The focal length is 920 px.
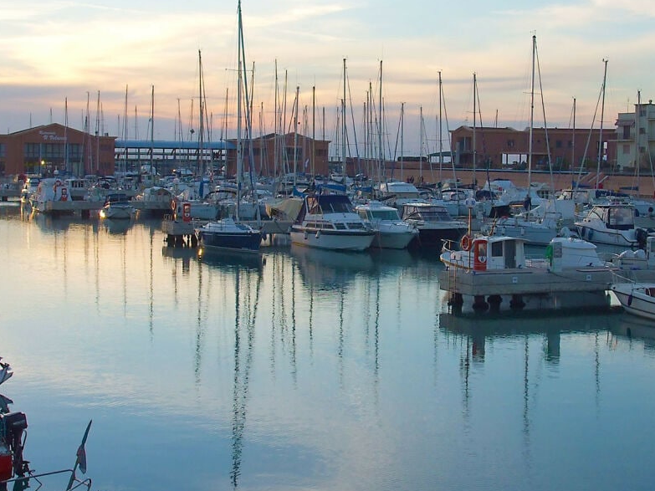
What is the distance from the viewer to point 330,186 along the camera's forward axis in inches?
2215

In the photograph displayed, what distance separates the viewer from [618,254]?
33.9 m

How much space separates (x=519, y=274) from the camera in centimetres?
2795

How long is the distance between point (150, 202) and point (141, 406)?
157 feet

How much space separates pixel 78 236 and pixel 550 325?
30.6 m

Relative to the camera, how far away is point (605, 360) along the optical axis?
22525mm

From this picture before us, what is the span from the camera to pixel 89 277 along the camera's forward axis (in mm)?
33778

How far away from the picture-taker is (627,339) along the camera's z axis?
24.8m

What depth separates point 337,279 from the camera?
34.7m

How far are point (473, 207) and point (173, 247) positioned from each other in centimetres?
1700

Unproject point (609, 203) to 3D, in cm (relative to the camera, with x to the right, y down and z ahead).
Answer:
(1627, -243, 5350)

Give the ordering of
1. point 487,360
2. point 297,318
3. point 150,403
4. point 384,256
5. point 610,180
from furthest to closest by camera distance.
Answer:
point 610,180 → point 384,256 → point 297,318 → point 487,360 → point 150,403

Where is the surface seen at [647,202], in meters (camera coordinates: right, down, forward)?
(18.67, -2.51, 54.24)

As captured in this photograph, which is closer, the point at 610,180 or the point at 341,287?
the point at 341,287

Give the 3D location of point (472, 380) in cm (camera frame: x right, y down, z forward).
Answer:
(316, 294, 2026)

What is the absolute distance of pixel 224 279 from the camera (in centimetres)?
3433

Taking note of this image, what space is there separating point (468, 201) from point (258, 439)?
39873 millimetres

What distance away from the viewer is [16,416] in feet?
41.7

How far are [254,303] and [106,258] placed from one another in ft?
41.8

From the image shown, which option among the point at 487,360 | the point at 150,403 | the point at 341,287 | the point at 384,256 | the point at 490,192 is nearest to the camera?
the point at 150,403

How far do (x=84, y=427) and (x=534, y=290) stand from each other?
16.3m

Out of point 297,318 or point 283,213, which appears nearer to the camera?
point 297,318

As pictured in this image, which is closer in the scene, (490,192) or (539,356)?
(539,356)
